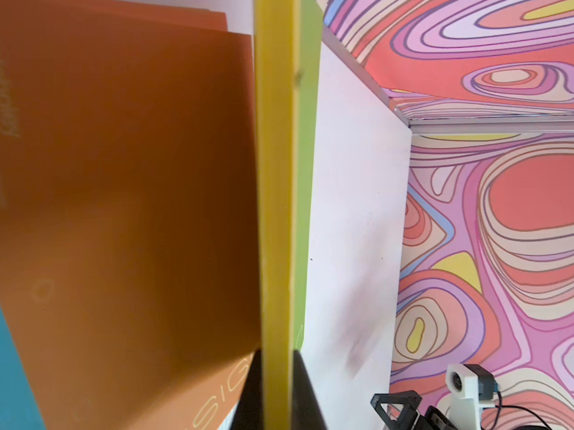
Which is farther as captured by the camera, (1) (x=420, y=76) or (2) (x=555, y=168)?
(2) (x=555, y=168)

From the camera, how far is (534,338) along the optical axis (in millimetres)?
720

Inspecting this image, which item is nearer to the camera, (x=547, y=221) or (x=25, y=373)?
(x=25, y=373)

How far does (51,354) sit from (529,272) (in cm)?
87.9

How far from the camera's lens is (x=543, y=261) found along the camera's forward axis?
704 millimetres

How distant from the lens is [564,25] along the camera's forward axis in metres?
0.34

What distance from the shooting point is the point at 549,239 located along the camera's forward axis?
698 mm

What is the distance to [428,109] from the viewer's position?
70.5cm

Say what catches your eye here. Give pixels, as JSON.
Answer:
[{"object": "orange cover", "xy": [94, 186]}]

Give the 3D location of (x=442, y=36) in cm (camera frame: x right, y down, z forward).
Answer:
(19.1, -20.8, 37.3)

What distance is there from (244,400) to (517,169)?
852 mm

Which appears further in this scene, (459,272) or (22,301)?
(459,272)

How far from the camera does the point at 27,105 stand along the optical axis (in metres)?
0.09

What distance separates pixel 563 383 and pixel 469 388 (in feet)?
1.56

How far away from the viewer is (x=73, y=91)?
96 mm

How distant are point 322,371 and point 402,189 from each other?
1.487 feet

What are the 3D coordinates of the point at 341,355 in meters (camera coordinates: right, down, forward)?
(0.078, 0.190, 0.458)

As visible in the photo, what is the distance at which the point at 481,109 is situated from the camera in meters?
0.68
